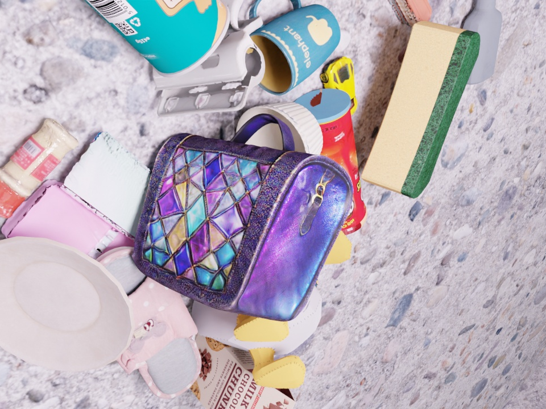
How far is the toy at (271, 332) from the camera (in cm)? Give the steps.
Edge pixels: (192, 319), (351, 244)
Real size across the line of sight ≈ 25.0 cm
Apparent size = √((351 − 192)² + (319 − 244)²) = 176 px
Focal length ≈ 520 px
Depth = focal length × real size / apparent size = 520 × 25.0 / 176 = 73.9 cm
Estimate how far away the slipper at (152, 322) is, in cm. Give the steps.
Edge pixels: (132, 247), (163, 397)
Real size across the line of sight ≈ 19.8 cm
Apparent size = √((163 − 132)² + (397 − 247)²) = 153 px
Depth = focal length × real size / apparent size = 520 × 19.8 / 153 = 67.3 cm
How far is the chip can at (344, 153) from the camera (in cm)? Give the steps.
Edge pixels: (310, 91), (360, 227)
Real size across the line of sight ≈ 21.6 cm
Apparent size = √((360 − 310)² + (227 − 91)²) = 145 px
Depth = focal length × real size / apparent size = 520 × 21.6 / 145 = 77.5 cm
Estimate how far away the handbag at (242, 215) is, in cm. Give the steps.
Edge pixels: (143, 203), (334, 240)
Real size across the line of sight ≈ 22.2 cm
Apparent size = √((334 − 143)² + (240 − 203)²) = 195 px
Depth = focal length × real size / apparent size = 520 × 22.2 / 195 = 59.2 cm
